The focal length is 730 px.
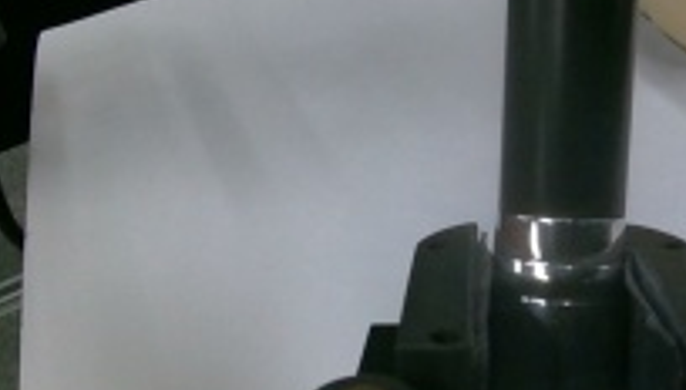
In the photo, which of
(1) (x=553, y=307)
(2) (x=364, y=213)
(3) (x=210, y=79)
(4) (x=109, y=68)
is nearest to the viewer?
(1) (x=553, y=307)

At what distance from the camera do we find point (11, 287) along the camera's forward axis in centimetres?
140.6

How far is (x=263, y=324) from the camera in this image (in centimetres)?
26.7

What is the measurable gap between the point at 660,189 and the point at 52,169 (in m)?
0.283

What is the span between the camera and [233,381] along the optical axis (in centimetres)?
25.2

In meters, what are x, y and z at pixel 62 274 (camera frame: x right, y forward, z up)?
(-0.111, 0.322, -0.033)

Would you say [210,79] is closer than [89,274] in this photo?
No

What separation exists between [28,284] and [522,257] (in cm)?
28.7

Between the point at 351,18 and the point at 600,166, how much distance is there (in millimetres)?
346

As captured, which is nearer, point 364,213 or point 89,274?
point 364,213

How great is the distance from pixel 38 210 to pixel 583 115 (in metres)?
0.330

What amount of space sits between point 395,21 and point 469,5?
0.040 metres

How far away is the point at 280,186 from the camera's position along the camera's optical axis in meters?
0.320

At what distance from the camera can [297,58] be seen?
0.393m

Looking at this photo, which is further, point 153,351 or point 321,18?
point 321,18

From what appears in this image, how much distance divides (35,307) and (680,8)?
0.940 feet

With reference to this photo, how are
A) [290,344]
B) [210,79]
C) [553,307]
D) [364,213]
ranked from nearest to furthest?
[553,307] → [290,344] → [364,213] → [210,79]

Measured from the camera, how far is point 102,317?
11.62 inches

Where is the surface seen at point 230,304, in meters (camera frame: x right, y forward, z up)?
(-0.040, 0.279, -0.041)

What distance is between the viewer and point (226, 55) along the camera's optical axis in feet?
1.364

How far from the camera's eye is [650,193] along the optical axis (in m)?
0.253

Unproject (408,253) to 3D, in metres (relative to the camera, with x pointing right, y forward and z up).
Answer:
(0.025, 0.268, -0.022)

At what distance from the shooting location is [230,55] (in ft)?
1.360
